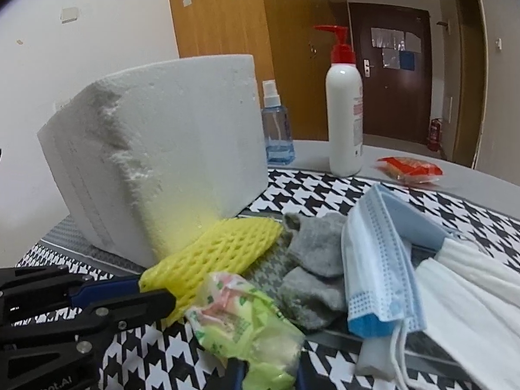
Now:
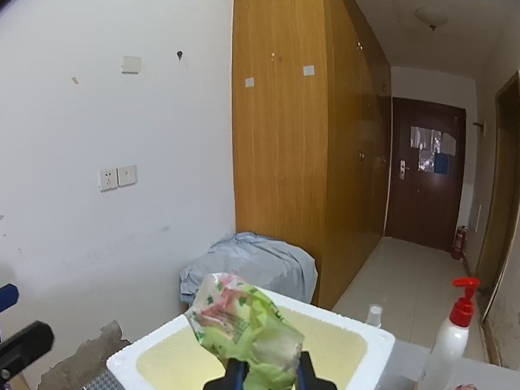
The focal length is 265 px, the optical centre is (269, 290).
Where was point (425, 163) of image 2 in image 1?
[389, 60]
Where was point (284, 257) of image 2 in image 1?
hidden
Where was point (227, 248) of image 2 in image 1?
hidden
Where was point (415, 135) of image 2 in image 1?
[376, 36]
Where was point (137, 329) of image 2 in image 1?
hidden
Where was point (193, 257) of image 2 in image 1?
hidden
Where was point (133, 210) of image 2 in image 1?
hidden
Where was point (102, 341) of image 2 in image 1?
hidden
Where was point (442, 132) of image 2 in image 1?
[405, 31]
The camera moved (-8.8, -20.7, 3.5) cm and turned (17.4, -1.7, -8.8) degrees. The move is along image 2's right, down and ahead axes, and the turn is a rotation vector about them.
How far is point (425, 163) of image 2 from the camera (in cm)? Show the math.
Same point in image 1: (389, 60)
Lens distortion: too large to triangulate
Estimated depth ≈ 273.5 cm
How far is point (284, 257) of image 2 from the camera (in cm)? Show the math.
Same point in image 1: hidden, so can't triangulate
Estimated depth ≈ 135.7 cm
